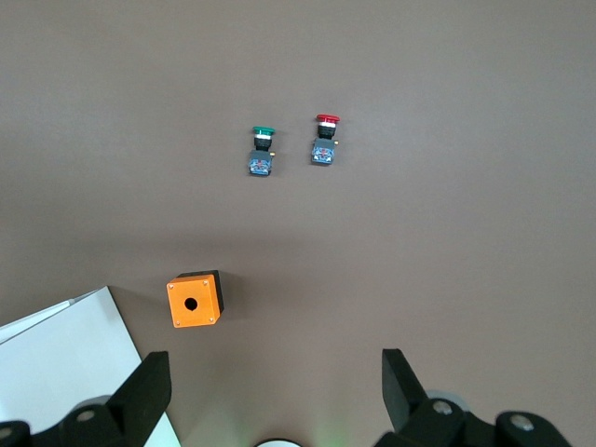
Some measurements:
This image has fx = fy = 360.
**I'd like the distance from the camera to point x=184, y=238. No need to be exact.**
0.65 meters

**Please compute the straight-line distance between point x=102, y=324 and point x=328, y=272. No need to be exact.**
0.40 meters

**Distance of point x=298, y=66 from the lens? No need to be exact.**
0.60 meters

**What's the camera's distance to point x=472, y=321? No need to be exact.**
0.65 meters

**What distance separates point x=507, y=47 from the camera? No need to be exact.**
0.58 meters

**Please estimate how far point x=472, y=321 lies from point x=184, y=238. No need to be exact.**
0.54 meters

**Give the 3D distance separating point x=298, y=66 and point x=386, y=346. No need to be exact.**
0.52 meters

